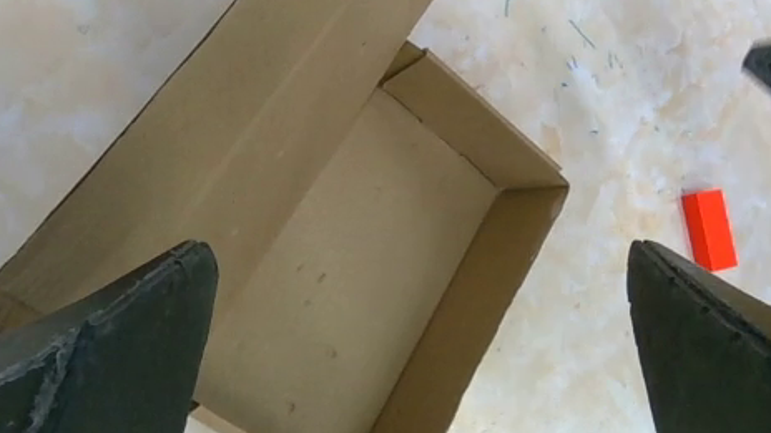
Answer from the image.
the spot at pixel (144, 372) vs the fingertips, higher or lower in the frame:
Lower.
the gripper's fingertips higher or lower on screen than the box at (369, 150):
Lower.
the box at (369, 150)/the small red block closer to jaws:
The box.
